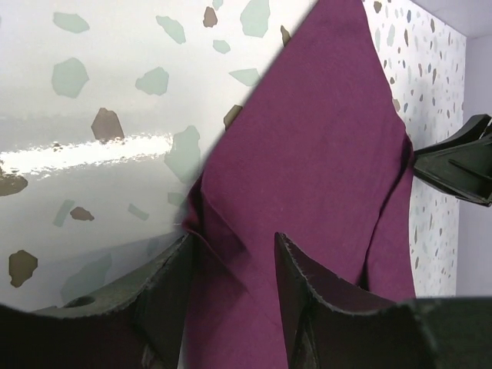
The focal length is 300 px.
[request] Where does the cloth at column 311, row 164 sit laterally compared with the fingertips (centimetres)? Use signs: + is right.
[reply] 5.3
[request] How far past the fingertips, in the pointing direction, is the cloth (centimetres)?
[reply] 7.6
